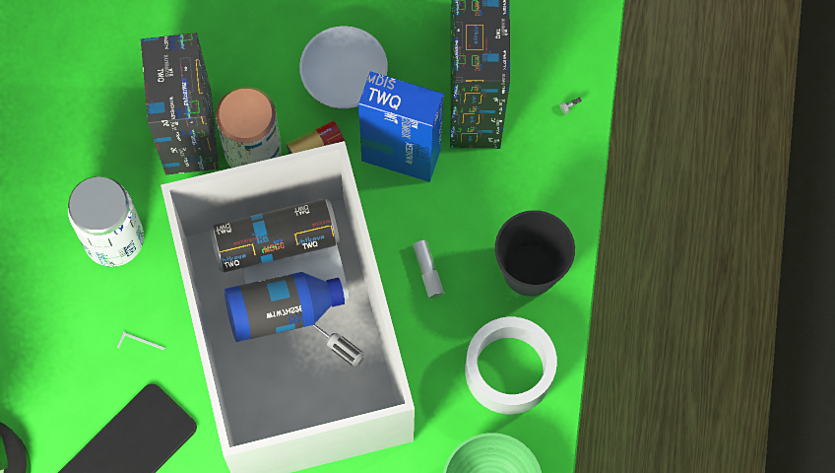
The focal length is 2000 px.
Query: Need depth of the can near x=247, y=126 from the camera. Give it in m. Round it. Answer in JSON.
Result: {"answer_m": 2.2}
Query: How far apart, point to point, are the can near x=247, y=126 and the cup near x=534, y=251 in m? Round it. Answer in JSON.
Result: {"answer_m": 0.4}
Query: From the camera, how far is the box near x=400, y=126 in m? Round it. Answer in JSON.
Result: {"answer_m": 2.1}
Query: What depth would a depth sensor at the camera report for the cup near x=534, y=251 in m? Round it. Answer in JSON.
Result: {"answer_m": 2.3}
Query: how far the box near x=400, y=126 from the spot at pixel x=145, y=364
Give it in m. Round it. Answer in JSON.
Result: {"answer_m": 0.4}
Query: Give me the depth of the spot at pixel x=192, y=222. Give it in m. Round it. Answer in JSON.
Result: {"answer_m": 2.2}
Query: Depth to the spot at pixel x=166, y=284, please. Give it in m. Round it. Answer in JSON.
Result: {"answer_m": 2.3}
